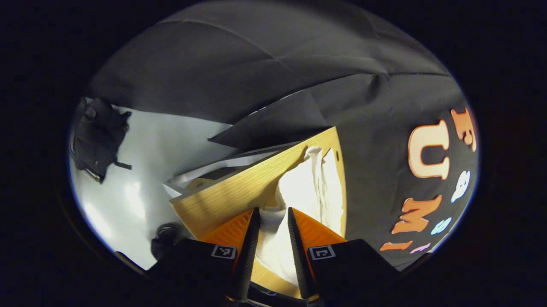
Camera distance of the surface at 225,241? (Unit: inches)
3.1 inches.
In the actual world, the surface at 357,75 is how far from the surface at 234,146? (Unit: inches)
36.1 inches.
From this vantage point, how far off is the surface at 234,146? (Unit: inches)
38.2 inches.
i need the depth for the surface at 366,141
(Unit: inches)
25.2 inches.
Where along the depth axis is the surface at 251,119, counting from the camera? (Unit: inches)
28.1 inches.
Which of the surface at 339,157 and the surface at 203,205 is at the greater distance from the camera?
The surface at 339,157.
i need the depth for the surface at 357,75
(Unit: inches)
16.4 inches.
